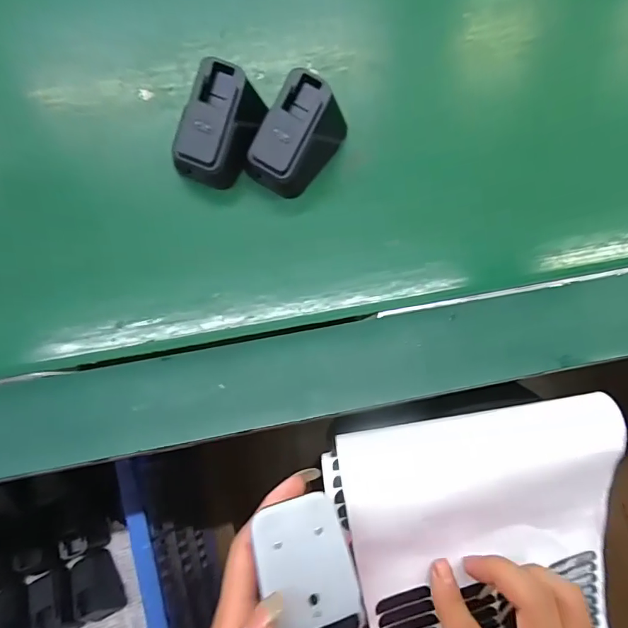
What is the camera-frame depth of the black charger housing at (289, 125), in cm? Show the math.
Edge pixels: (326, 83), (268, 188)
Physical size across the line of sight ≈ 7.6 cm
Apparent size = √((326 − 268)² + (188 − 83)²) = 120 px
Focal length ≈ 460 px
Distance = focal length × physical size / apparent size = 460 × 7.6 / 120 = 29.1 cm
